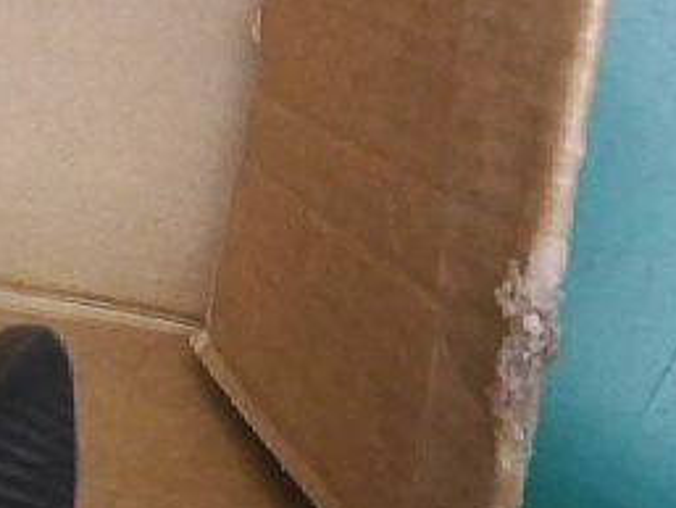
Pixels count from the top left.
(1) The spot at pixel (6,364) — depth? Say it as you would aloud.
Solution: Eleven centimetres
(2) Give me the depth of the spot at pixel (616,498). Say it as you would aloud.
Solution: Twenty-seven centimetres
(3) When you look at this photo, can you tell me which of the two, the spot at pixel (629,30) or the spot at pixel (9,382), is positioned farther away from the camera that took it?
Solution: The spot at pixel (629,30)
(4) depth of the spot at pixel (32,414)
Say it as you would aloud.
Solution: Eleven centimetres
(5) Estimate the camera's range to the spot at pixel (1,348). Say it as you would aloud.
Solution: Twelve centimetres
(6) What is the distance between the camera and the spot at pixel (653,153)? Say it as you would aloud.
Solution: Twenty-six centimetres
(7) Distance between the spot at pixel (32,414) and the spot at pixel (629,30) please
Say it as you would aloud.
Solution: Eighteen centimetres
